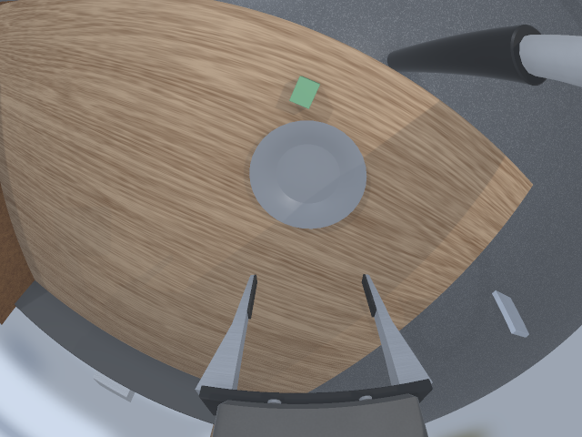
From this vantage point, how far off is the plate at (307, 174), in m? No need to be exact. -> 0.34
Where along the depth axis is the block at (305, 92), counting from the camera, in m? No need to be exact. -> 0.26
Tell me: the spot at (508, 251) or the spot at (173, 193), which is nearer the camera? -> spot at (173, 193)
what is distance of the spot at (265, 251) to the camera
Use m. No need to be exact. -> 0.43
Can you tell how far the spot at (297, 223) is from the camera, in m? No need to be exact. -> 0.37
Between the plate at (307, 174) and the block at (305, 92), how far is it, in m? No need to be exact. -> 0.12
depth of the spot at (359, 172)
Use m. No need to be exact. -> 0.32
